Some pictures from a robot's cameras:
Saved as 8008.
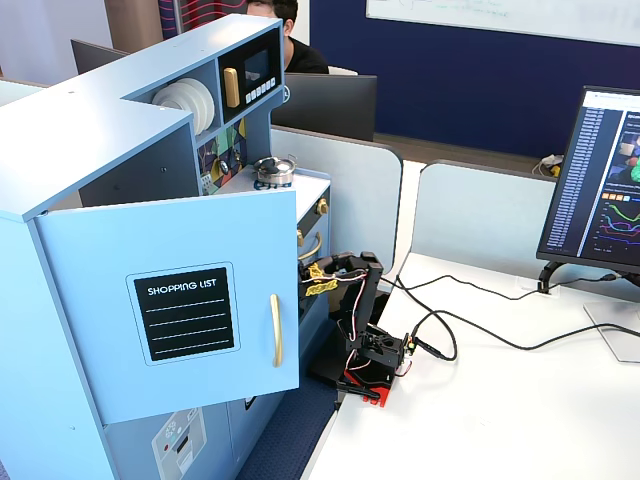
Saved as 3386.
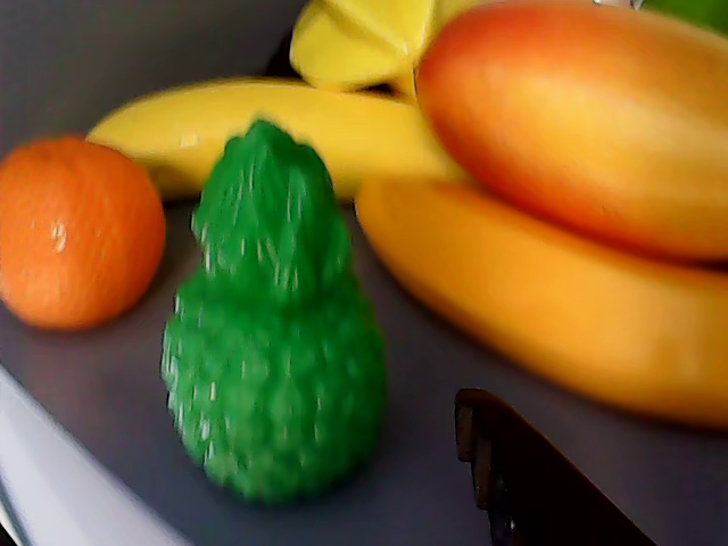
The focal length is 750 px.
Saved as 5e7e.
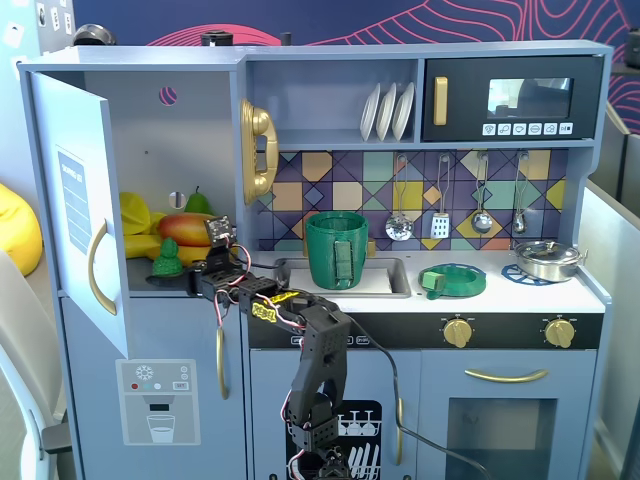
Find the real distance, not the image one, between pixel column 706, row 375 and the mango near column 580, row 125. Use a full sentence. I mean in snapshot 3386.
The real-world distance between pixel column 706, row 375 and the mango near column 580, row 125 is approximately 7.1 cm.
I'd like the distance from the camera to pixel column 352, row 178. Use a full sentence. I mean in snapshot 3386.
In camera coordinates, pixel column 352, row 178 has a depth of 24.2 cm.
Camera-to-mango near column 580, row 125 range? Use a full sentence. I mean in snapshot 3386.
The distance between the lens and the mango near column 580, row 125 is 18.8 cm.
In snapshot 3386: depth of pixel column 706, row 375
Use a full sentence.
As far as I can tell, pixel column 706, row 375 is 18.3 cm from the camera.
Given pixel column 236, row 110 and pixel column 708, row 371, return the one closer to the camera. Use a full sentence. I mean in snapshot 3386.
In the depth comparison of pixel column 236, row 110 and pixel column 708, row 371, the closer one is pixel column 708, row 371.
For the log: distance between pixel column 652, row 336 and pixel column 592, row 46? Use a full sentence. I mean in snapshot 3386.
From pixel column 652, row 336 to pixel column 592, row 46 it is 7.6 cm.
